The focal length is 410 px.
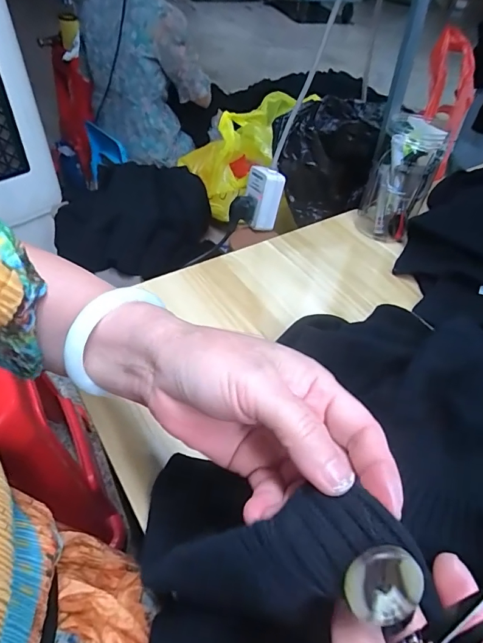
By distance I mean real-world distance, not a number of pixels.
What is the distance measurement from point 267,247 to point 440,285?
22.9 centimetres

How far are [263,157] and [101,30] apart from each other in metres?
1.038

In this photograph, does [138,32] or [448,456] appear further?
[138,32]

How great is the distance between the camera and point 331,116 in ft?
1.919

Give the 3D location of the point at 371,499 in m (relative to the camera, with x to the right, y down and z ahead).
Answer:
(0.050, 0.068, 0.156)

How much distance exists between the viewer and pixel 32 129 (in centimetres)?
106.3

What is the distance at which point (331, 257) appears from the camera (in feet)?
1.858

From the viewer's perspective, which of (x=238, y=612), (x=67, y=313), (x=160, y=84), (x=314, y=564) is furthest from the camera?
(x=160, y=84)

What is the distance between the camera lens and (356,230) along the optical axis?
61.1 cm

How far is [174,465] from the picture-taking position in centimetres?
30.5

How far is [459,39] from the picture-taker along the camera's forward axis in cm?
69.8

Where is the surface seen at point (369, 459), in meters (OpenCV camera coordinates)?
(0.054, 0.058, 0.174)

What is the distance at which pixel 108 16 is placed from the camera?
126.1cm

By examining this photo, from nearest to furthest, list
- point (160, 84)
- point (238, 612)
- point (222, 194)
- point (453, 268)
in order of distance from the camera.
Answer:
1. point (238, 612)
2. point (453, 268)
3. point (222, 194)
4. point (160, 84)

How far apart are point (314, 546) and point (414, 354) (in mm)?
243

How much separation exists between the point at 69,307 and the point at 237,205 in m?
0.441

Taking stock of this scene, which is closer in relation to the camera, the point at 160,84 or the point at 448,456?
the point at 448,456

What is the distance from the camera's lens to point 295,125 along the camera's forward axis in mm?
585

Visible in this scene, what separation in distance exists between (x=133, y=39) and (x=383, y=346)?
133.0 cm

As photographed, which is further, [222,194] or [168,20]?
[168,20]

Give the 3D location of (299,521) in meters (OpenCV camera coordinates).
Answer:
(0.022, 0.074, 0.152)

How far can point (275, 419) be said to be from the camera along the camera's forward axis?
0.163 meters

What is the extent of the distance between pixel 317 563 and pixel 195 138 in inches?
67.66
